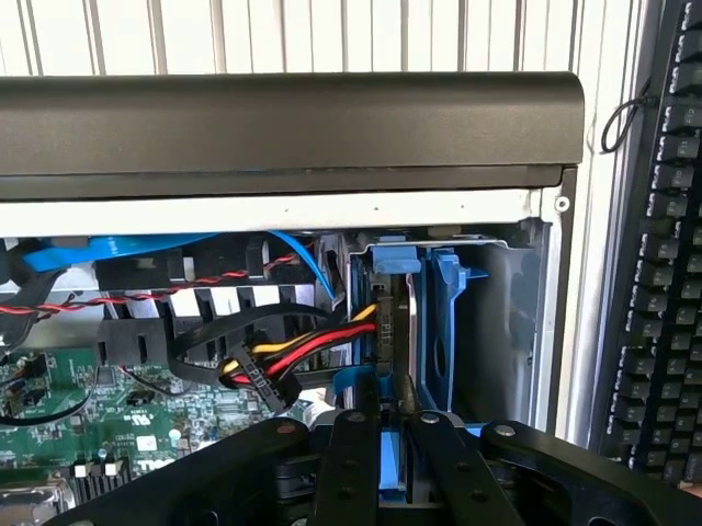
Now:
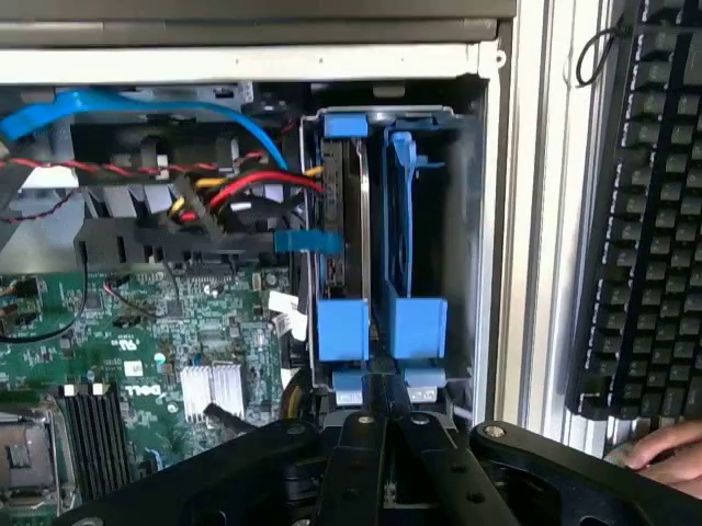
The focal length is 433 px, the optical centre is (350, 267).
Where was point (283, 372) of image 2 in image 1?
hidden
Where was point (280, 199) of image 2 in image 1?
[311, 302]
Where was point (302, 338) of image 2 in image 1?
hidden
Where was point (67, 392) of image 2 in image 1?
[78, 473]
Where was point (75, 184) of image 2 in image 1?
[95, 287]
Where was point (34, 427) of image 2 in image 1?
[42, 506]
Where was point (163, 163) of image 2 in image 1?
[190, 269]
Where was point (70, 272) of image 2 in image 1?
[81, 349]
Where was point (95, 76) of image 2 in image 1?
[134, 226]
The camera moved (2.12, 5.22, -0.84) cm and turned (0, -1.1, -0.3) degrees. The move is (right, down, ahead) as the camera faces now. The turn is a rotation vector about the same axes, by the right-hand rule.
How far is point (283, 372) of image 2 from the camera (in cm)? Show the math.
Same point in image 1: hidden, so can't triangulate
Depth by eye ~ 28.0 cm
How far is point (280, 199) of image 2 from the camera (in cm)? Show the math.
Same point in image 1: (311, 302)
Lens distortion: small
Corrected for the turn = (311, 302) rotated by (0, 1.1, 0.3) degrees = (319, 302)
Parallax in y = 302 - 199 = 103 px
Pixels from centre = 302 - 267 = 35 px
Depth = (focal length * move down - pixels from centre * move ahead) / parallax = (433 * 5.22 - 35 * (-0.84)) / 103 = (2260.26 - (-29.4)) / 103 = 2289.66 / 103 = 22.2 cm
